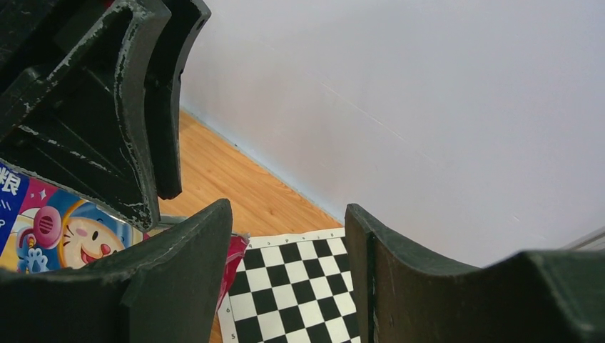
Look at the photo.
Checking the surface at 22,26 against the surface at 439,263, the farther from the camera turns out to be the surface at 22,26.
The camera is separated from the surface at 248,286 by 49.7 centimetres.
Out of the surface at 218,133 and the surface at 218,239, the one further from the camera is the surface at 218,133.
Between the surface at 349,136 and the surface at 164,140, the object deeper in the scene is the surface at 349,136.
